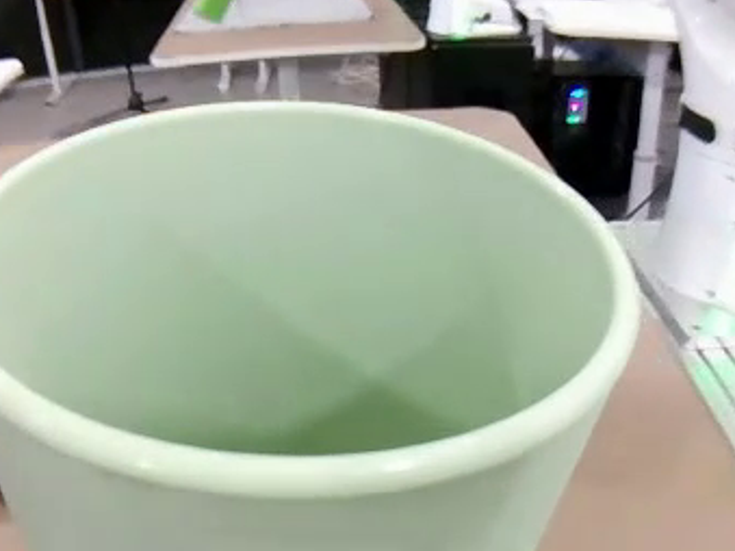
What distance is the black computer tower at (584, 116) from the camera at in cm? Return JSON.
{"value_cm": 261.5}
